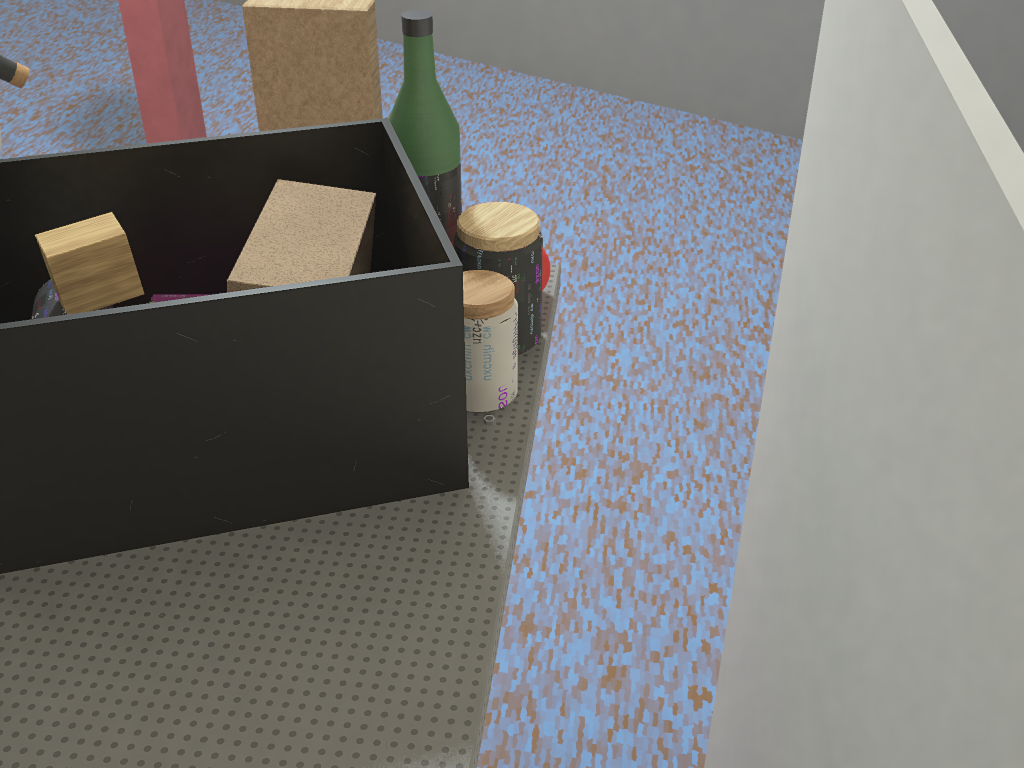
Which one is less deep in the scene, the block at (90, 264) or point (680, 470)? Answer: The block at (90, 264)
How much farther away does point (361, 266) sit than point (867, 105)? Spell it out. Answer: Sixteen centimetres
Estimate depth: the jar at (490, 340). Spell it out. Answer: One hundred two centimetres
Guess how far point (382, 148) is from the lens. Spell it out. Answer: One hundred ten centimetres
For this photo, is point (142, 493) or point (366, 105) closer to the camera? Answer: Point (142, 493)
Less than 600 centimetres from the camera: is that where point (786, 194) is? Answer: Yes
